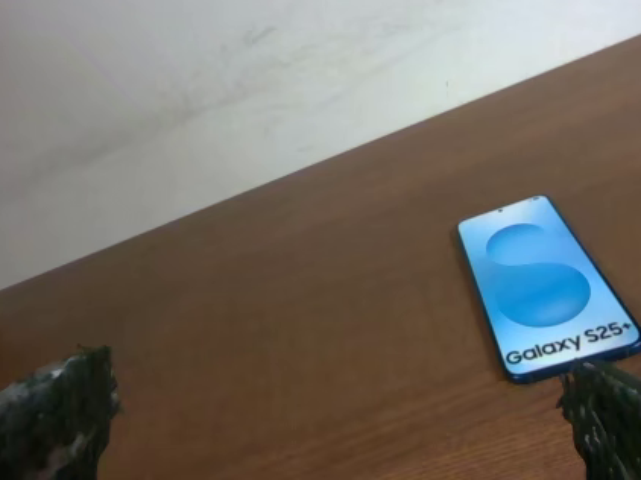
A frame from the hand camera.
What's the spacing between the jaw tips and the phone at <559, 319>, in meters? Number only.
0.229

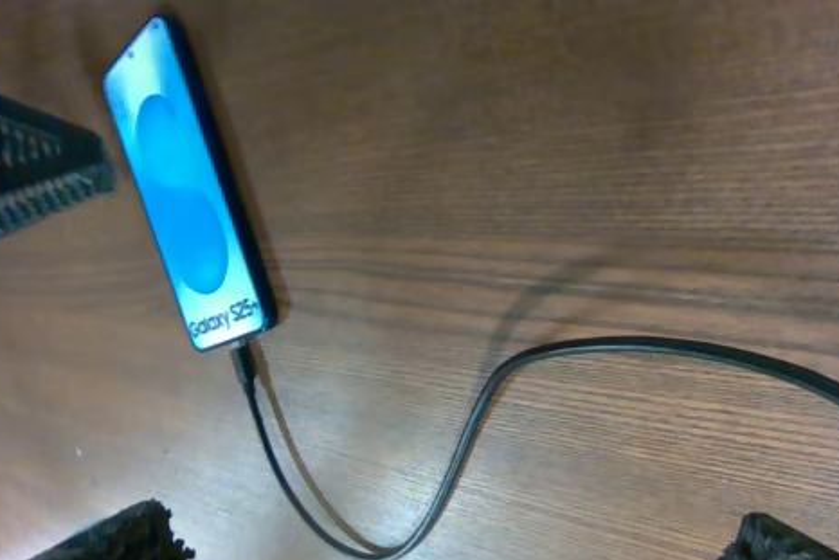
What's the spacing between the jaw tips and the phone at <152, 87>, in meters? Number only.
0.291

